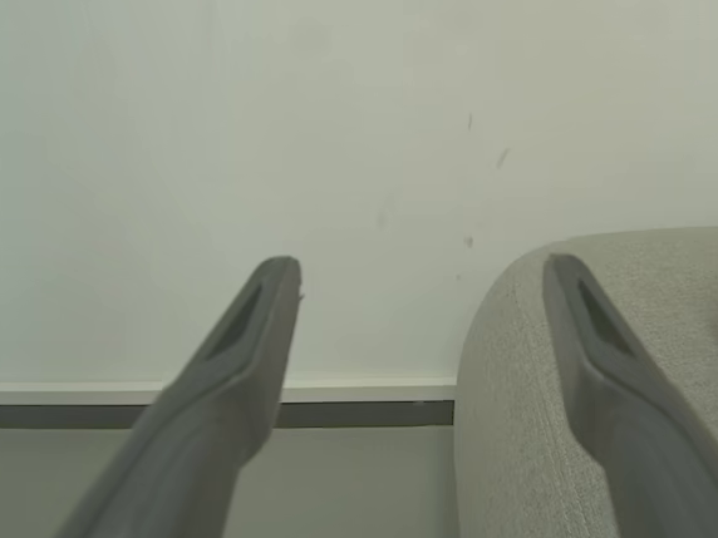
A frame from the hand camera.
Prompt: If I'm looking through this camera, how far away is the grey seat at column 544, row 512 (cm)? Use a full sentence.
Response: From the viewpoint of this photo, the grey seat at column 544, row 512 is 28.1 cm away.

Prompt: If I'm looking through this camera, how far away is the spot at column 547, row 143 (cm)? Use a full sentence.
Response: From the viewpoint of this photo, the spot at column 547, row 143 is 55.7 cm away.

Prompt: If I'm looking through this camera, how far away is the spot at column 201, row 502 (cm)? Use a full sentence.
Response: From the viewpoint of this photo, the spot at column 201, row 502 is 7.6 cm away.

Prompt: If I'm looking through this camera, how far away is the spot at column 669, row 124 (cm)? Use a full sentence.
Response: From the viewpoint of this photo, the spot at column 669, row 124 is 53.2 cm away.

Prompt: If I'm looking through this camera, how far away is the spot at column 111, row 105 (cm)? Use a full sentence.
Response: From the viewpoint of this photo, the spot at column 111, row 105 is 59.5 cm away.

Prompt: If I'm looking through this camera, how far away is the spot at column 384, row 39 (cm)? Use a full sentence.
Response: From the viewpoint of this photo, the spot at column 384, row 39 is 53.3 cm away.

